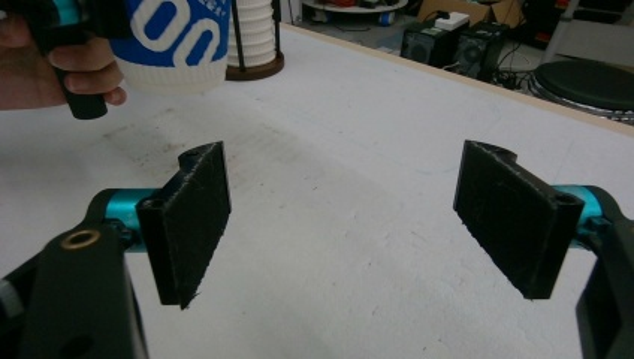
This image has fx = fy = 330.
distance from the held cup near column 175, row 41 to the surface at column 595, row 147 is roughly 37.7 cm
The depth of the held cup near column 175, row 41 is 15.6 cm.
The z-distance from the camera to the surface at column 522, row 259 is 8.0 cm.
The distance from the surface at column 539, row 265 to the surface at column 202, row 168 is 8.8 cm.
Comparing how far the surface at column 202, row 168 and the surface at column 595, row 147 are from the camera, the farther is the surface at column 595, row 147.
